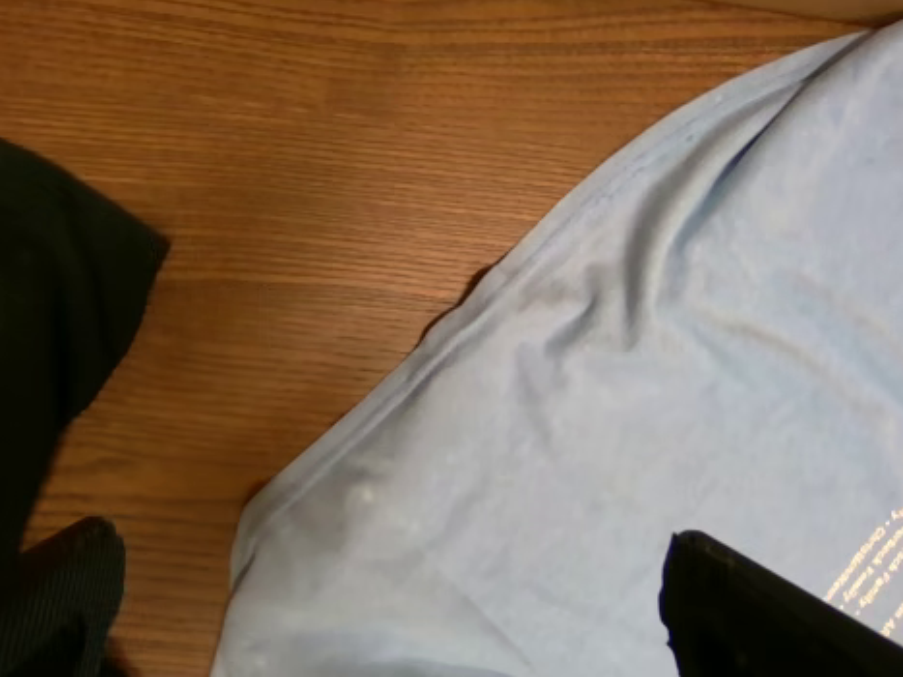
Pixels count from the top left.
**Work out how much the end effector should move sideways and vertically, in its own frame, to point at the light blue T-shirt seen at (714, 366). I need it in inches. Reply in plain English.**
To line the gripper up with the light blue T-shirt seen at (714, 366) in its own frame, it should move 6.3 inches to the right and 3.3 inches down.

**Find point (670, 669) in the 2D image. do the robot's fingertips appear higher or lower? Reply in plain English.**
In the 2D image, the robot's fingertips appear higher than point (670, 669).

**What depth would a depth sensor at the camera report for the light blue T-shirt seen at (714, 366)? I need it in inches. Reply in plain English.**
Estimated at 12.5 inches.

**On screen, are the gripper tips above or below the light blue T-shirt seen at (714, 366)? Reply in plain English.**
The gripper tips appear below the light blue T-shirt seen at (714, 366) in the picture.

